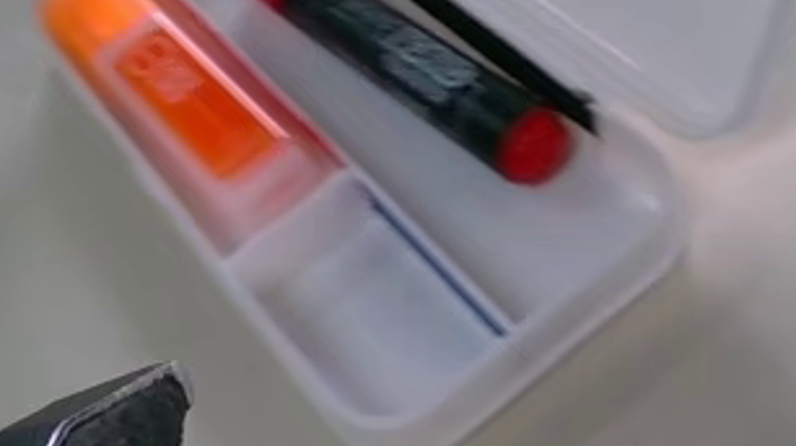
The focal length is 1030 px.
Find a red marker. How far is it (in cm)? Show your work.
Pixel: (486, 112)
Edge pixels: (380, 83), (420, 26)
Span in the image = sqrt((420 - 380)**2 + (83 - 26)**2) = 70 px
Physical span ~ 1.7 cm
Depth = focal length * physical span / span in the image = 1030 * 1.7 / 70 = 25.0 cm
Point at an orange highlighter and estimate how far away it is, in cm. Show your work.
Pixel: (211, 125)
Edge pixels: (124, 136), (229, 47)
Span in the image = sqrt((229 - 124)**2 + (136 - 47)**2) = 138 px
Physical span ~ 3.6 cm
Depth = focal length * physical span / span in the image = 1030 * 3.6 / 138 = 26.9 cm
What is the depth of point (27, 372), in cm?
24.7
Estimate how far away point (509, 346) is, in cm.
20.2
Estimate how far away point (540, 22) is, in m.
0.236
